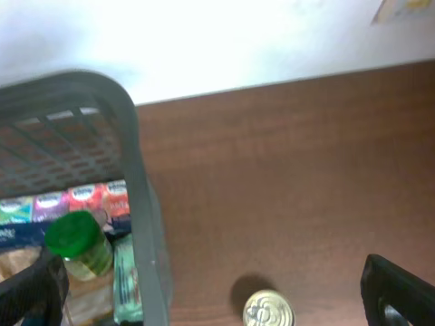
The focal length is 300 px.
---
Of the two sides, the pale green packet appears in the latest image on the left.
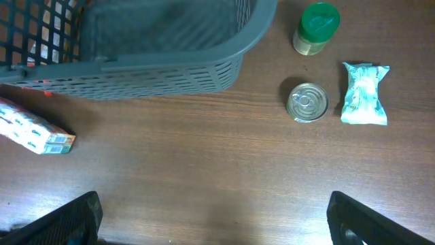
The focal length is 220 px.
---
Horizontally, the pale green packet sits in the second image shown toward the right.
